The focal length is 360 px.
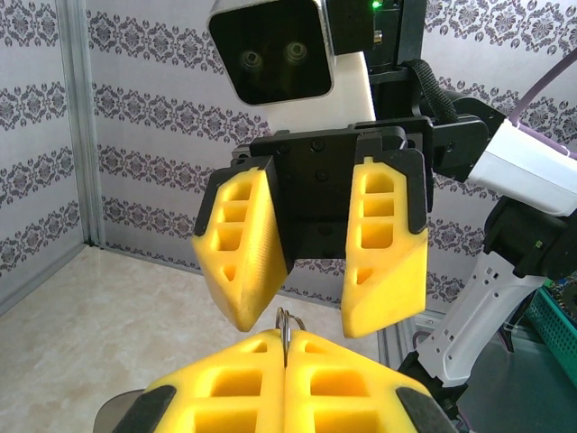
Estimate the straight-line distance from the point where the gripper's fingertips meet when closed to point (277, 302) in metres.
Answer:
0.715

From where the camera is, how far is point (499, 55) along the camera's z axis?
595 millimetres

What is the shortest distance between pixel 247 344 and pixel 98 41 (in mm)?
814

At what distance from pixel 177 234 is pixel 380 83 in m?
0.741

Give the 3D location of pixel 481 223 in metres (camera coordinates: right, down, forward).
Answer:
(0.416, 0.008, 0.735)

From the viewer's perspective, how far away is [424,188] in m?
0.124

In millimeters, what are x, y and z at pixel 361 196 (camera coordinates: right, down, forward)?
(29, -8, 128)

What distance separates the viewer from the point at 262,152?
6.66 inches

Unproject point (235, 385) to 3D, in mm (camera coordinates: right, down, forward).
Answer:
(-10, 35, 73)

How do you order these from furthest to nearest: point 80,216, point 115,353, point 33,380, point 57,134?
point 80,216
point 57,134
point 115,353
point 33,380

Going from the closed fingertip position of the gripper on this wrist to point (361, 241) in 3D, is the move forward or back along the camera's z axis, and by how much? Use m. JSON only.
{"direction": "forward", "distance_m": 0.025}

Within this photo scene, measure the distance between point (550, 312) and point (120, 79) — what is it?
3.419ft

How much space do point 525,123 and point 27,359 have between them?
0.950 metres

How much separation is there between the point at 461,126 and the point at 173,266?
0.764m

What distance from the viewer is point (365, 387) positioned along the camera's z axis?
67 millimetres

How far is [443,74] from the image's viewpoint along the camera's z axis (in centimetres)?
62.2

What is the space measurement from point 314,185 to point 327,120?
1.23 inches

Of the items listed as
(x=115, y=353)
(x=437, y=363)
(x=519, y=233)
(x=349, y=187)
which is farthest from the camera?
(x=115, y=353)

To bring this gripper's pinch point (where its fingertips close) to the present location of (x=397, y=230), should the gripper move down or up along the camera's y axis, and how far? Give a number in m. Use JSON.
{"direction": "up", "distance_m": 0.031}

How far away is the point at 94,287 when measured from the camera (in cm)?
74.2

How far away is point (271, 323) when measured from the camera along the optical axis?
737 millimetres

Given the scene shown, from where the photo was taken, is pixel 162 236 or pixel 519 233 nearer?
pixel 519 233

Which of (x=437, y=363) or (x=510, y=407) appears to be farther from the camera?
(x=510, y=407)

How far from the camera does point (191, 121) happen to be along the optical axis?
746mm

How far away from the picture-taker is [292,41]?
0.131 metres

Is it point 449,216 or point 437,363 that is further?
point 449,216

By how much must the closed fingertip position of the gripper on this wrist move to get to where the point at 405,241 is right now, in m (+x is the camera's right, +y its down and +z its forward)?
(0.038, -0.027, 0.019)
